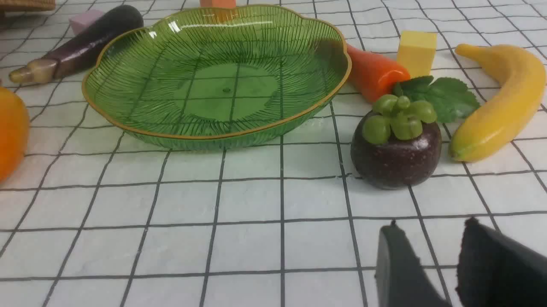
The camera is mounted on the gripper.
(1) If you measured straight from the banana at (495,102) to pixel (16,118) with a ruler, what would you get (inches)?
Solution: 15.7
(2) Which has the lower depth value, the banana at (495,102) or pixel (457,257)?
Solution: pixel (457,257)
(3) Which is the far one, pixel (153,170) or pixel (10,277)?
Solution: pixel (153,170)
